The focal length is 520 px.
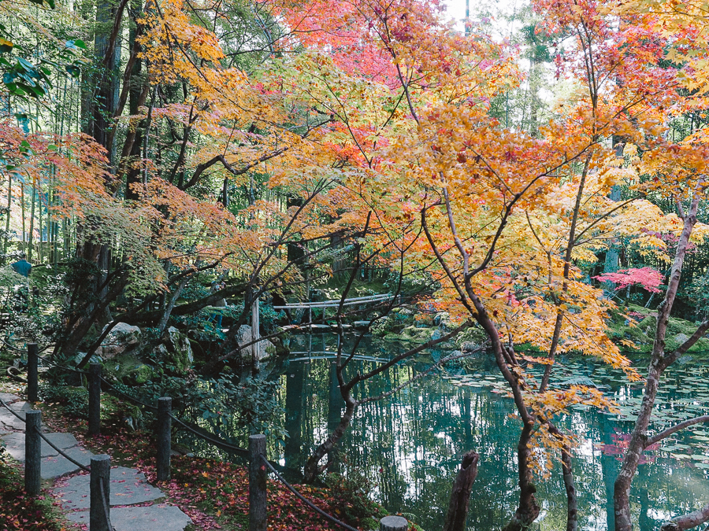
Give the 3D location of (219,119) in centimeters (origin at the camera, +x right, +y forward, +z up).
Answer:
(-179, 675, 194)

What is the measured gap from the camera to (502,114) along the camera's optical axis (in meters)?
20.2

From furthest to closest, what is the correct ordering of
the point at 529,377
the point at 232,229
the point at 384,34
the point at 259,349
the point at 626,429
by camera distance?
the point at 259,349 > the point at 626,429 > the point at 232,229 > the point at 529,377 > the point at 384,34

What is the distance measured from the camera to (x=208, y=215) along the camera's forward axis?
720 centimetres

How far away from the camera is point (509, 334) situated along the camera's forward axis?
562 cm

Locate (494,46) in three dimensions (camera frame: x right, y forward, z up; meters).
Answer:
(1.29, 4.84, 2.02)

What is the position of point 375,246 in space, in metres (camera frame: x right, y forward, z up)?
(0.25, 6.36, 0.23)

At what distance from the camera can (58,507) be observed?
397 cm

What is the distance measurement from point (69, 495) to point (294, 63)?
4.42 meters

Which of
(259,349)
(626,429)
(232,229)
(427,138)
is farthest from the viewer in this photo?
(259,349)

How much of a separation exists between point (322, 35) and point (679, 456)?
8168 mm

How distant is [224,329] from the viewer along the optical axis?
13.4 metres

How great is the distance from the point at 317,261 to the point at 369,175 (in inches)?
143

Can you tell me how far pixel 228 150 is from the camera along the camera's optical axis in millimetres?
7192

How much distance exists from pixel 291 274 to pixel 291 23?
13.3ft

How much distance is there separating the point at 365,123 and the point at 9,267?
8.36 meters

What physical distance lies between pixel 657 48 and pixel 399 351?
494 inches

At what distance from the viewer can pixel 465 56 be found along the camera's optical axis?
4.84 metres

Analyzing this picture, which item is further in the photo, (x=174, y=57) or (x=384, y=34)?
(x=174, y=57)

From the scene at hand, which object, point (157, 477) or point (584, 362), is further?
point (584, 362)

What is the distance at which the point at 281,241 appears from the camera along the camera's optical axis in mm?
6607

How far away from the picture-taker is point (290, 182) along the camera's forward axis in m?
5.76

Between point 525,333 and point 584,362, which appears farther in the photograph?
point 584,362
